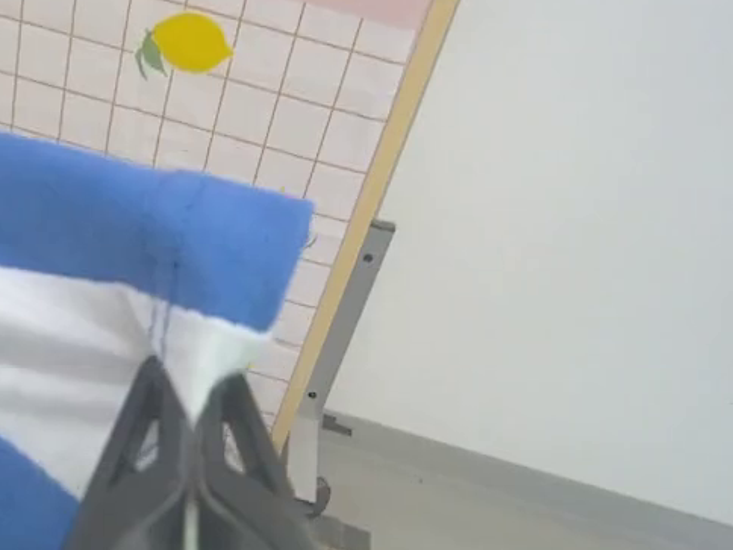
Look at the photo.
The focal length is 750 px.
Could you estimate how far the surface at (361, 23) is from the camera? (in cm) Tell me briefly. The z-distance from the camera to the surface at (361, 23) is 65.2 centimeters.
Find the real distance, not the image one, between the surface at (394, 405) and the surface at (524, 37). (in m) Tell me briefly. The distance of the surface at (394, 405) from the surface at (524, 37) is about 0.479 meters.
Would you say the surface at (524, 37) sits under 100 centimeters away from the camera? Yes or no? Yes
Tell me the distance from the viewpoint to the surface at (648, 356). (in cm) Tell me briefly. The surface at (648, 356) has a depth from the camera of 99.5 centimeters.
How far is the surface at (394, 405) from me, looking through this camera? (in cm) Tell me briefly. The depth of the surface at (394, 405) is 103.8 centimeters.
